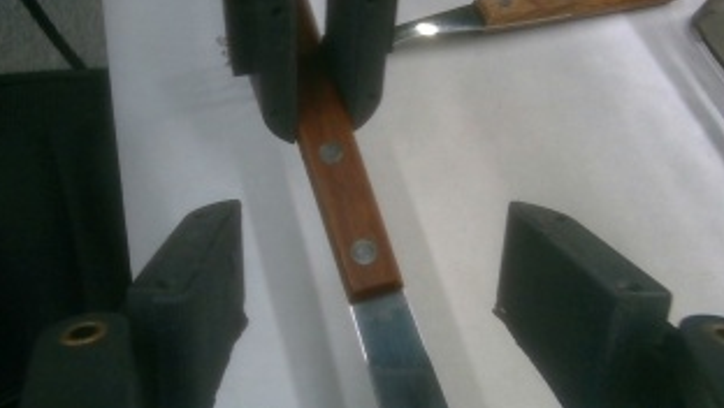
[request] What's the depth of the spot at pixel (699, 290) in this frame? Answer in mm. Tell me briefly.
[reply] It's about 178mm away.
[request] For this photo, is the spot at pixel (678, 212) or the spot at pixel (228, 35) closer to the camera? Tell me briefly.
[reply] It's the spot at pixel (228, 35).
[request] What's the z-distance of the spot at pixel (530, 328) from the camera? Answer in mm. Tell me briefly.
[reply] Somewhere near 91mm.
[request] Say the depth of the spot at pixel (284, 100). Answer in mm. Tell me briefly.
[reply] 123mm or so.
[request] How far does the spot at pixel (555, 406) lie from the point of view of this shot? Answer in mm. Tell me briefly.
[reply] Estimated at 156mm.
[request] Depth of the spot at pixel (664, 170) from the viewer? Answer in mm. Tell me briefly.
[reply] 196mm or so.
